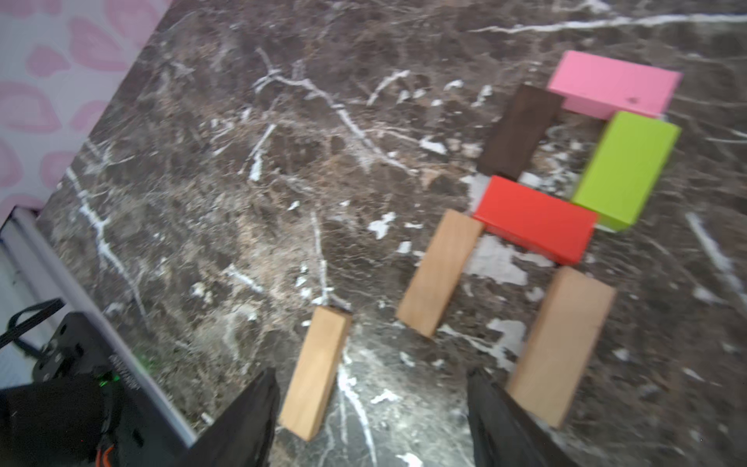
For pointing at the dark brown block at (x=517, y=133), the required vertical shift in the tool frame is up.
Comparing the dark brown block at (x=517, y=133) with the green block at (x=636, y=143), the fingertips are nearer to the dark brown block.
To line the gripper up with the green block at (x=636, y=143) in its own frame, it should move 151 mm right and 65 mm up.
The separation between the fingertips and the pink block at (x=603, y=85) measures 209 mm.
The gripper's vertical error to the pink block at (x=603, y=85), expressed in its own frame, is 93 mm up.
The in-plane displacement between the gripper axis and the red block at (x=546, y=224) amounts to 102 mm right and 24 mm up.
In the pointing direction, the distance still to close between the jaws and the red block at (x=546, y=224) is 78 mm.
